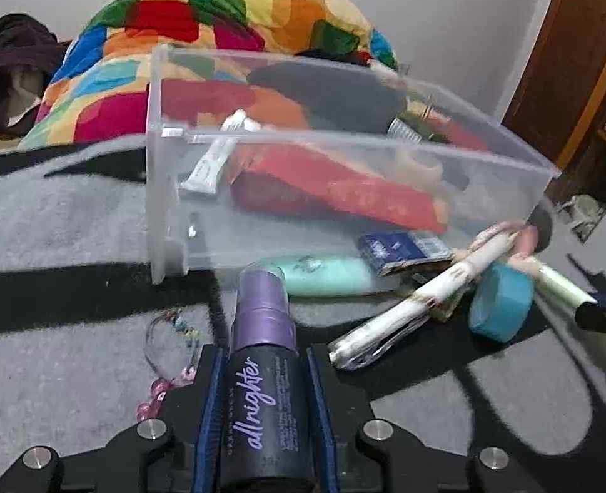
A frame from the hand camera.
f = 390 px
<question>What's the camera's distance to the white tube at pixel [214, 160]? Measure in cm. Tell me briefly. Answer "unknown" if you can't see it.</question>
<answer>I'd estimate 14.2 centimetres.</answer>
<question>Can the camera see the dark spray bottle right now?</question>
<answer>Yes</answer>
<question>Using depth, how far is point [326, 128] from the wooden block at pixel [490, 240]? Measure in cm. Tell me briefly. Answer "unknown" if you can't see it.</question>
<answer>unknown</answer>
